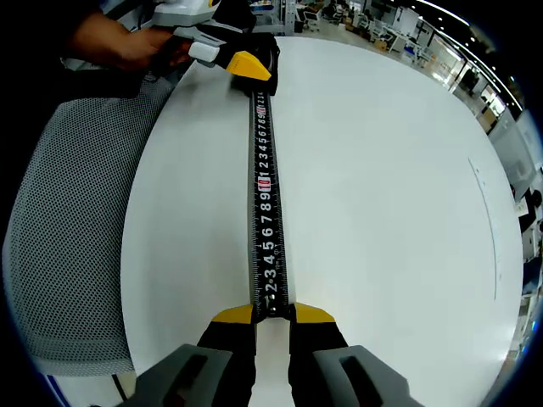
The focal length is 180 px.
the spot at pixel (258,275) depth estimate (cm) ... 11
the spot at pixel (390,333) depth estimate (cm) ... 12
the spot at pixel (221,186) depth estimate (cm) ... 16
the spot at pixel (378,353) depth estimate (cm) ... 11
